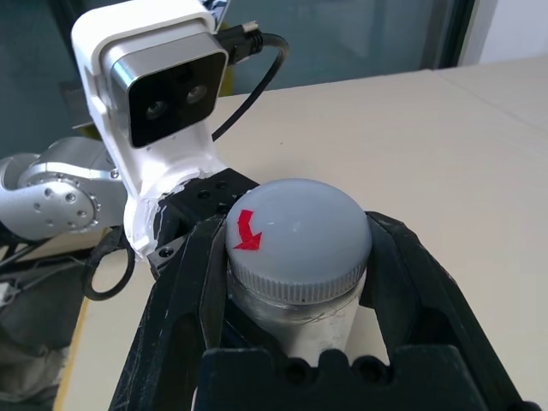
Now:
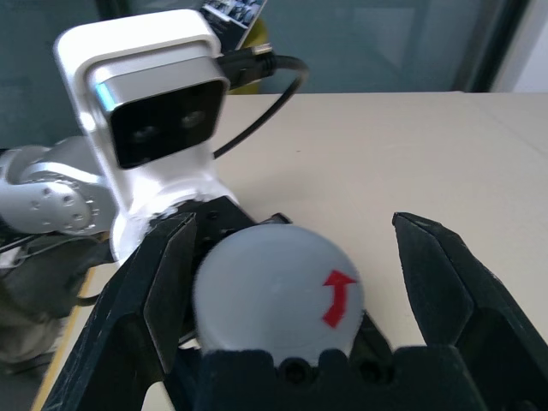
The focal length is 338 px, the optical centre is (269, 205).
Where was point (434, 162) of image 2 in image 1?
[415, 133]
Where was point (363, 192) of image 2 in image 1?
[351, 169]
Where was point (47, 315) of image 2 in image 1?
[46, 347]
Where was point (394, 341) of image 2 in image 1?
hidden
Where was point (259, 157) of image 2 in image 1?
[244, 151]
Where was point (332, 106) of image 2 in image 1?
[308, 95]
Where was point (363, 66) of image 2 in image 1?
[331, 59]
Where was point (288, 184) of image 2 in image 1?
[277, 171]
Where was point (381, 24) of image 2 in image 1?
[343, 16]
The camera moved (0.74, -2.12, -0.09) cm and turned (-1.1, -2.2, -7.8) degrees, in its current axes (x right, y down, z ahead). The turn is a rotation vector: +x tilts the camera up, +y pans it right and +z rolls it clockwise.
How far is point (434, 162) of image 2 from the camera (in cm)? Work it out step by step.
Same point in image 1: (415, 133)
Lens distortion: small
With the camera's turn undone = (415, 133) rotated by (1.1, 2.2, 7.8) degrees = (440, 147)
Shift in y = 147 − 162 = -15 px
Pixels from centre = 147 − 205 = -58 px
Depth = (focal length × move down − pixels from centre × move ahead) / shift = (338 × (-2.12) − (-58) × (-0.09)) / (-15) = (-716.56 − 5.22) / (-15) = -721.78 / (-15) = 48.1 cm
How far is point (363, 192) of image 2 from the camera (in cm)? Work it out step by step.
Same point in image 1: (351, 169)
Lens distortion: small
With the camera's turn undone = (351, 169) rotated by (1.1, 2.2, 7.8) degrees = (370, 175)
Shift in y = 175 − 192 = -17 px
Pixels from centre = 175 − 205 = -30 px
Depth = (focal length × move down − pixels from centre × move ahead) / shift = (338 × (-2.12) − (-30) × (-0.09)) / (-17) = (-716.56 − 2.7) / (-17) = -719.26 / (-17) = 42.3 cm
